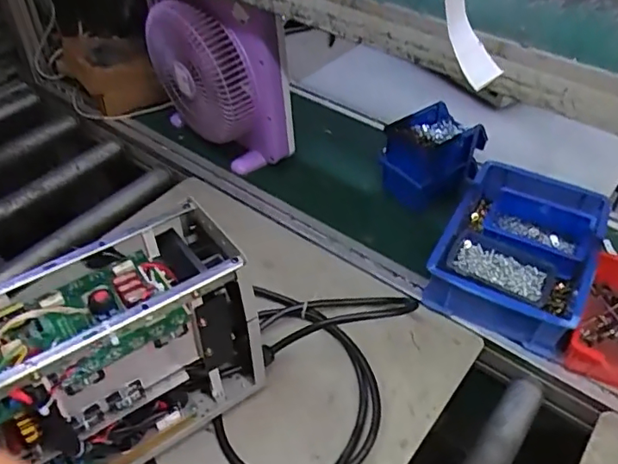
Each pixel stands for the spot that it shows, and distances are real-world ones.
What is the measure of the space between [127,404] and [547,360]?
55.5cm

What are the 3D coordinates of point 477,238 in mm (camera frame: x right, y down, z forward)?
(260, 10, 859)

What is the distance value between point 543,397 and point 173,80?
2.633 ft

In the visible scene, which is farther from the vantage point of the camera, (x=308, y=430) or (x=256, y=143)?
(x=256, y=143)

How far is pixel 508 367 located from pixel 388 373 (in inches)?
6.80

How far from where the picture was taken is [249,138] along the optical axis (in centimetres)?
100.3

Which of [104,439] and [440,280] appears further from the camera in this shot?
[440,280]

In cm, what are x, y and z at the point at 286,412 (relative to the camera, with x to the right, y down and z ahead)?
(-2.9, 23.3, 71.6)

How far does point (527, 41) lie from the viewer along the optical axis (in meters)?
0.583

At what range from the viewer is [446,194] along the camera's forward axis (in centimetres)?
101.3

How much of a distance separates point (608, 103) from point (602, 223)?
1.220ft

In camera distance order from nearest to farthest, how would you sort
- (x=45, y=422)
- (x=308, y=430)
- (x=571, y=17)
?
1. (x=45, y=422)
2. (x=571, y=17)
3. (x=308, y=430)

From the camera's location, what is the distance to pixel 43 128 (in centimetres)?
107.5

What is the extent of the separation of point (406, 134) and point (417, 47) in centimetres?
28.8

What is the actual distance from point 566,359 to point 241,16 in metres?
0.692

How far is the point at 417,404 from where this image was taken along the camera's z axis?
2.360 ft

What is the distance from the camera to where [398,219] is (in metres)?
1.054

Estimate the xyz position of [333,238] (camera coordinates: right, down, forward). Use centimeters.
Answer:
(4.2, 1.1, 96.0)

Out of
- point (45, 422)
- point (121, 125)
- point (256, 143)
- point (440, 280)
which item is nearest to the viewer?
point (45, 422)

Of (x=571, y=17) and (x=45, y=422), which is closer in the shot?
(x=45, y=422)

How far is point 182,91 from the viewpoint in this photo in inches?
40.23

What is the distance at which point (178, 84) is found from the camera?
1.011 metres

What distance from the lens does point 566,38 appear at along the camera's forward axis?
0.595 m
